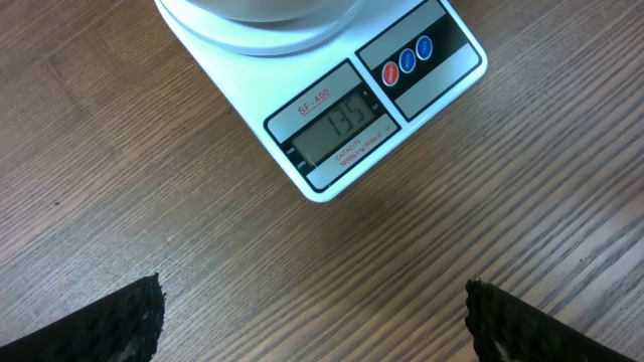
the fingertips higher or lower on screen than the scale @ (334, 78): lower
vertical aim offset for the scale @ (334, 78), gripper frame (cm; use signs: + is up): 4.1
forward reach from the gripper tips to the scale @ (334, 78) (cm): 13.7
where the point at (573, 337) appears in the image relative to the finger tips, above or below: below
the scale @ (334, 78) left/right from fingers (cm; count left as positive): -0.7
